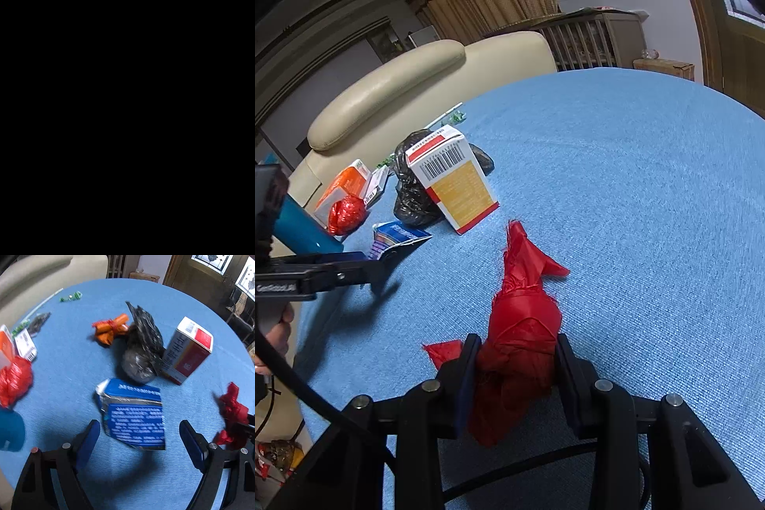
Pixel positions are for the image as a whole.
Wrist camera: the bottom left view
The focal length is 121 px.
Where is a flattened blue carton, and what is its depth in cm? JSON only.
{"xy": [135, 414], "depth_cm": 12.4}
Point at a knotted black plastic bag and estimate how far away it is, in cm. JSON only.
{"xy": [141, 349], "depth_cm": 12.1}
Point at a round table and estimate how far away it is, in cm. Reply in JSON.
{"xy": [208, 404], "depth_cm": 16.9}
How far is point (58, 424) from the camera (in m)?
0.120
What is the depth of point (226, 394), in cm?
15.6
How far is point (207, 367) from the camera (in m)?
0.205
